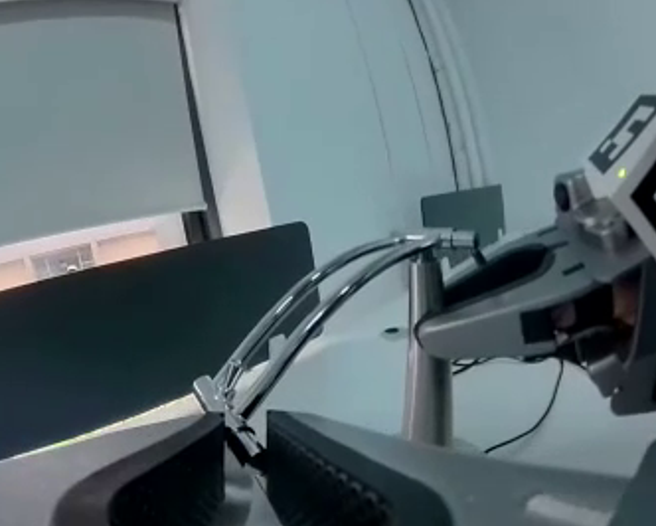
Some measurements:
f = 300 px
depth check: the point at (157,8) vs the point at (66,87), which is farther
Answer:
I'd go with the point at (157,8).
what is distance of the point at (498,350) to the camera
In cm, please. A rough figure will do.
Answer:
The depth is 15 centimetres.
The point at (477,66) vs the point at (80,343): is the first one farther from the camera?
Answer:
yes
